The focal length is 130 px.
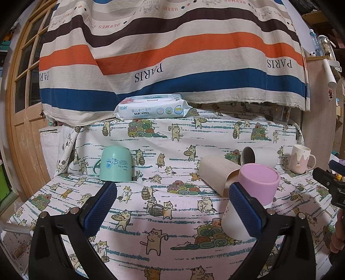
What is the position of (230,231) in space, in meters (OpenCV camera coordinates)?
(0.091, 0.136, 0.157)

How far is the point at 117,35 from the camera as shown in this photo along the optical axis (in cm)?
29.5

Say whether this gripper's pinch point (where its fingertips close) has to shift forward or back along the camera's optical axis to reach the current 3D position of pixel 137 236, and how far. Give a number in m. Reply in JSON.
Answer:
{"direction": "forward", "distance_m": 0.034}

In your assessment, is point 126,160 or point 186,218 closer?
point 186,218

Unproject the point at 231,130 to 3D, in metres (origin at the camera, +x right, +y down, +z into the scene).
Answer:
(0.187, -0.042, 0.384)

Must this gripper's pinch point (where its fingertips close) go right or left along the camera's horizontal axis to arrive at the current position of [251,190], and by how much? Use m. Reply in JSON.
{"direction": "right", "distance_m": 0.098}

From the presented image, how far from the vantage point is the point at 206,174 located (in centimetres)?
30.2

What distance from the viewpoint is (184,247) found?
0.148 metres

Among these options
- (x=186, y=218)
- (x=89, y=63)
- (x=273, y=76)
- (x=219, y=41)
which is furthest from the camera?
(x=273, y=76)

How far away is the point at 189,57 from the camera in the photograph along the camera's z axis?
360 mm

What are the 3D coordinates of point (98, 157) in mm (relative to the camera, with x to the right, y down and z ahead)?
(-232, 43, 371)

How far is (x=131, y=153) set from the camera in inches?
14.96

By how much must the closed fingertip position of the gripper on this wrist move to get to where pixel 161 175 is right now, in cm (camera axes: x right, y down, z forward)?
(-2.7, 5.2, 22.5)

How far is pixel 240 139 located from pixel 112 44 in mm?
519

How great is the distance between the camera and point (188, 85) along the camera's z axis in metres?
0.405

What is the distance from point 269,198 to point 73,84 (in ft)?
1.669

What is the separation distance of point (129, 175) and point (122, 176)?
20mm

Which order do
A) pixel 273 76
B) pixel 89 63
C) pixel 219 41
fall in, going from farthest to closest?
pixel 273 76 > pixel 219 41 > pixel 89 63

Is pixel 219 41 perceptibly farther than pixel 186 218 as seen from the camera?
Yes

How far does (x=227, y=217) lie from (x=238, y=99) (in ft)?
1.149

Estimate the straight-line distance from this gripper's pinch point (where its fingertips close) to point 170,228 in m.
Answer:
0.118

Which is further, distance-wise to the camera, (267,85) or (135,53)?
(267,85)

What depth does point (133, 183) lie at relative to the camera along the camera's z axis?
0.951 ft

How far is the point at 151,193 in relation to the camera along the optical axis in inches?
10.28

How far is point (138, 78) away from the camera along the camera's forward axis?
41.2 centimetres

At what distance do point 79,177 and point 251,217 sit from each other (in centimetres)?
42.0

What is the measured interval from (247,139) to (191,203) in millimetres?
302
